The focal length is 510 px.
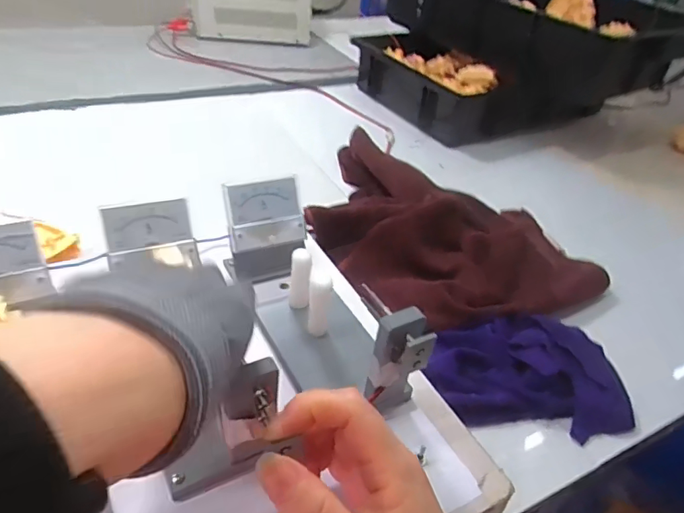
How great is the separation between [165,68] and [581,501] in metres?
1.09

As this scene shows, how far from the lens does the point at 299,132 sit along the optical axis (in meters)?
0.84

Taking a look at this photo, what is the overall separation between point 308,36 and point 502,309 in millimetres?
905

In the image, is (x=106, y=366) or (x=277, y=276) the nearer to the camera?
(x=106, y=366)

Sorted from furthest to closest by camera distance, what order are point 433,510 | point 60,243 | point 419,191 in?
point 419,191 → point 60,243 → point 433,510

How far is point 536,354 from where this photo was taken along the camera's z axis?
1.499ft

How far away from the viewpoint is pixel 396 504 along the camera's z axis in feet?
0.73

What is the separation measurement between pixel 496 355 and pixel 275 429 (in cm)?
29.3

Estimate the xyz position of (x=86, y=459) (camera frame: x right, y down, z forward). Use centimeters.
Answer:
(-6.2, 4.9, 12.1)

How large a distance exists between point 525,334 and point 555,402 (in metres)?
0.07

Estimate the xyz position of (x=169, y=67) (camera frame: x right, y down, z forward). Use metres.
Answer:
(-0.335, -0.366, 0.988)

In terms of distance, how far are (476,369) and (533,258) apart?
212mm

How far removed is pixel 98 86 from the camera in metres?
0.88

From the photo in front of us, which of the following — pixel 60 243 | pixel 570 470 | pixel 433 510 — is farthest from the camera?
pixel 60 243

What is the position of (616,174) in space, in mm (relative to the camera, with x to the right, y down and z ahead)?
(686, -202, 1278)

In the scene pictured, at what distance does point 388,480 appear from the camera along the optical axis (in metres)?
0.23

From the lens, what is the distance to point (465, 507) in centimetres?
30.4

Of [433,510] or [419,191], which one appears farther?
[419,191]

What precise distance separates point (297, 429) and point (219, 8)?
108.8 cm

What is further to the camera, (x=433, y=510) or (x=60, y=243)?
(x=60, y=243)

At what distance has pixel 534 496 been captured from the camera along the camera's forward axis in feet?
1.27

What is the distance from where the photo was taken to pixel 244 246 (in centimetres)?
40.6
